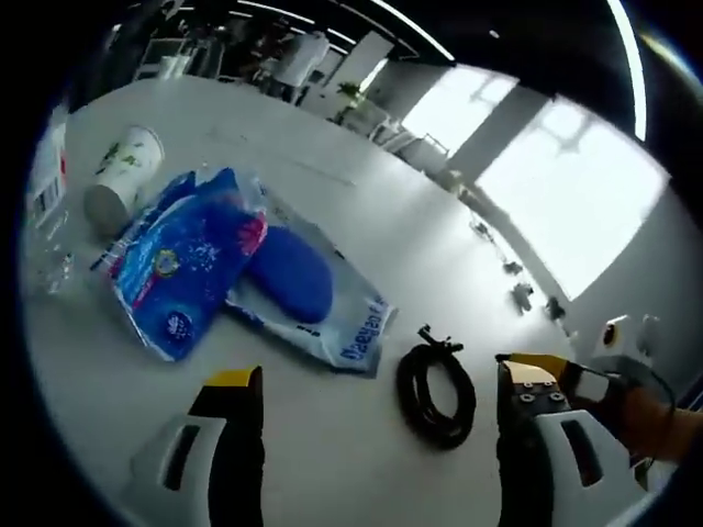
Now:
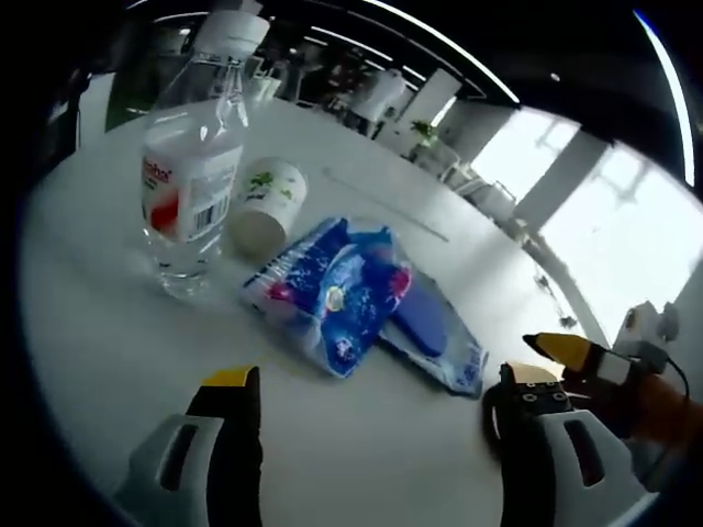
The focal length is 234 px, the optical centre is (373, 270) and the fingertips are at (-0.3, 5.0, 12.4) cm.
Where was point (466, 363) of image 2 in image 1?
[359, 328]
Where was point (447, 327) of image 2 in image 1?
[336, 284]
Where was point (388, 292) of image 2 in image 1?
[237, 246]
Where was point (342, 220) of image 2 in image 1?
[190, 173]
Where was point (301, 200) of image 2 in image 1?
[154, 164]
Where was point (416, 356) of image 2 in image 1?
[279, 324]
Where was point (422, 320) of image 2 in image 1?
[293, 277]
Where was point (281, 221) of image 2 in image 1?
[117, 189]
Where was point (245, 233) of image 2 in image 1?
[98, 212]
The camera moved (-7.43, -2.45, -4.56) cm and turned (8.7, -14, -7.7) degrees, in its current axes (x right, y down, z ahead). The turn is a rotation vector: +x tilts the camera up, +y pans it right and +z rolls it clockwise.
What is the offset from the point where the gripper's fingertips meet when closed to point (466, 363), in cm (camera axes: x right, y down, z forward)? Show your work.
In image 1: (359, 328)
Lens distortion: too large to triangulate
Estimated depth ≈ 22.6 cm
Right of the camera ≈ 10.1 cm
Down from the camera ≈ 10.2 cm
Offset = (right, down, depth) − fingertips = (10.1, 10.2, 22.6) − (-0.3, 5.0, 12.4) = (10.4, 5.2, 10.2) cm
Between the fingers? no
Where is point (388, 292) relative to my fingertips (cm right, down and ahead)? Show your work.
In image 1: (237, 246)
Lens distortion: too large to triangulate
Estimated depth ≈ 21.8 cm
Right of the camera = (x − centre x) × depth ÷ focal length = (388 − 373) × 21.8 ÷ 234 = 1.4 cm
Down from the camera = (y − centre y) × depth ÷ focal length = (292 − 270) × 21.8 ÷ 234 = 2.0 cm
Offset = (right, down, depth) − fingertips = (1.4, 2.0, 21.8) − (-0.3, 5.0, 12.4) = (1.7, -3.0, 9.4) cm
Between the fingers? no
